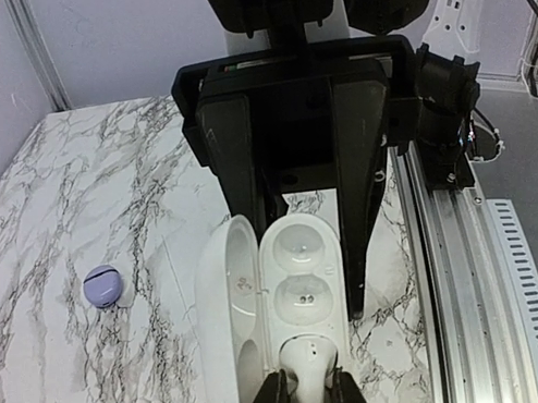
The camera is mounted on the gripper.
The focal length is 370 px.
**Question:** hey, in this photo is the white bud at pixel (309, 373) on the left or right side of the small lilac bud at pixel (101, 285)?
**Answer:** right

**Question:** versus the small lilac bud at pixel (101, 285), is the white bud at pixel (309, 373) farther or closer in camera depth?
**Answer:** closer

